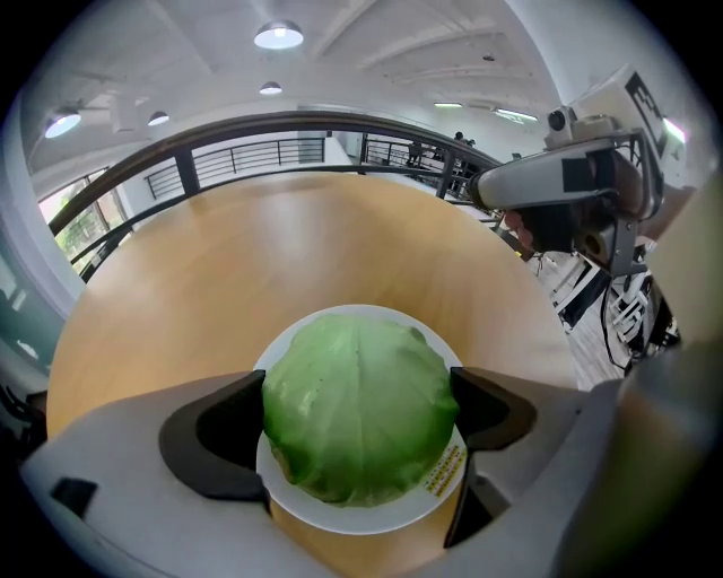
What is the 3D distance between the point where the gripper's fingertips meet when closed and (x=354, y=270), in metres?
0.11

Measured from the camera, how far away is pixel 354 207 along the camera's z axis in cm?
32.1

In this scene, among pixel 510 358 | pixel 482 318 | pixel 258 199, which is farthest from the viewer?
pixel 258 199

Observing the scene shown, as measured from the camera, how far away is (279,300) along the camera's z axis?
0.15m

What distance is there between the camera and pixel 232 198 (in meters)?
0.35

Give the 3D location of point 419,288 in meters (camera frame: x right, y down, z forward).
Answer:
(0.065, 0.003, 0.180)

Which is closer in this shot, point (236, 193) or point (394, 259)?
point (394, 259)

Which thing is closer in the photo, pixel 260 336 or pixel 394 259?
pixel 260 336

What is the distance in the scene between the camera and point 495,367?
11.8cm

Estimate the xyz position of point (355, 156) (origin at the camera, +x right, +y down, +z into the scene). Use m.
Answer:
(-0.162, -4.791, 5.410)

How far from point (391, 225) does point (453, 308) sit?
0.18m

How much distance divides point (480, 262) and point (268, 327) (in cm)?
28.9

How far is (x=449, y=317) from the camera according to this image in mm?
155

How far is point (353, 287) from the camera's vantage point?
0.570 feet

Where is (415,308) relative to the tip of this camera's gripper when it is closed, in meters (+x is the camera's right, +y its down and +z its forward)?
(0.046, -0.031, 0.050)

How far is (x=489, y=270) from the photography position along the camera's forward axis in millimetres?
216

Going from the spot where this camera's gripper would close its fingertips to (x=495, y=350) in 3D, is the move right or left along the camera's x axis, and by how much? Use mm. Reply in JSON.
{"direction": "right", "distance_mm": 120}

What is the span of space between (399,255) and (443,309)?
9.2cm

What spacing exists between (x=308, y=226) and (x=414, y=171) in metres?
0.92

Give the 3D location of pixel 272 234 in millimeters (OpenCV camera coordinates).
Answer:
(-131, -77, 234)

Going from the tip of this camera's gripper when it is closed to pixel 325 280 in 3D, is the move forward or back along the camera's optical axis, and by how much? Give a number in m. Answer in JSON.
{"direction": "forward", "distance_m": 0.067}

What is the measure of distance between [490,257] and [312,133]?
259.98 inches

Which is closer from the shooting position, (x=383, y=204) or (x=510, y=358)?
(x=510, y=358)

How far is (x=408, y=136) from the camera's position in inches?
25.62

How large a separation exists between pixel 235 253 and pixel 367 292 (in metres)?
0.18

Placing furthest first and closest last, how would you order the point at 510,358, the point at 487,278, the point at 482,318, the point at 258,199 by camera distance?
the point at 258,199
the point at 487,278
the point at 482,318
the point at 510,358

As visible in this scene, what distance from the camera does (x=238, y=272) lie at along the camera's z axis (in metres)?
0.17
